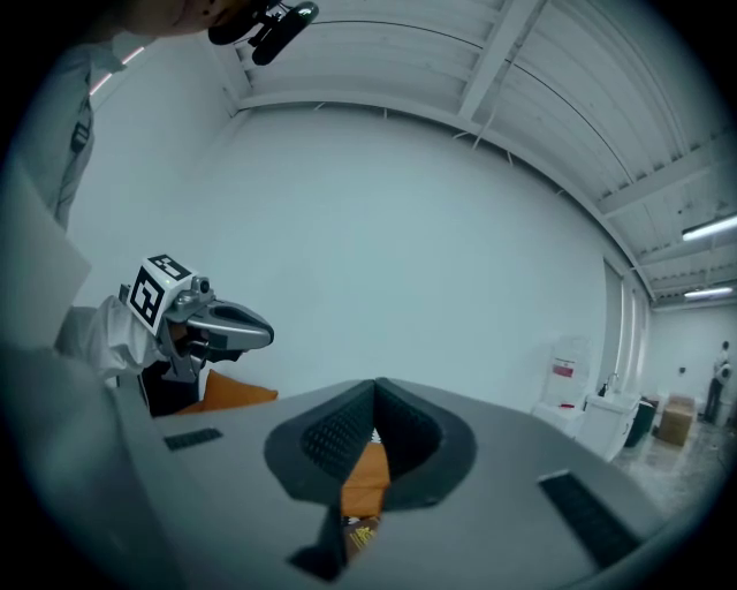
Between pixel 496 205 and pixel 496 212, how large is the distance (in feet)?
0.202

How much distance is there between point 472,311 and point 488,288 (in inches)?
7.05

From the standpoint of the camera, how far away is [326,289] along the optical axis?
0.851 metres

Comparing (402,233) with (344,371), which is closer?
(344,371)

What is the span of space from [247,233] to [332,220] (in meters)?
0.522

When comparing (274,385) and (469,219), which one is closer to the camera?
(274,385)

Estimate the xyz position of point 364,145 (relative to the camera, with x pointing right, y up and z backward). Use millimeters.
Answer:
(-54, 1005, -975)

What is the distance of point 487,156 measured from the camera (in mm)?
1039

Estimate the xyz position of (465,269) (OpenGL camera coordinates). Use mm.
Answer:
(525, 137, -905)

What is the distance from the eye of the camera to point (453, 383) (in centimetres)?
82.8

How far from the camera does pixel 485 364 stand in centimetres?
84.8

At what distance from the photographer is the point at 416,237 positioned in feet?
2.983

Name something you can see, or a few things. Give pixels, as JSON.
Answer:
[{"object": "book", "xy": [359, 534]}]

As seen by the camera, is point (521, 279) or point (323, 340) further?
point (521, 279)

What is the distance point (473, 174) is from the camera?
998 millimetres

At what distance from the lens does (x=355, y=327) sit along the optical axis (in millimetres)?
837

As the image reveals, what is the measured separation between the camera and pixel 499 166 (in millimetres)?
1033

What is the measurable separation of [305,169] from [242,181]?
46.8cm
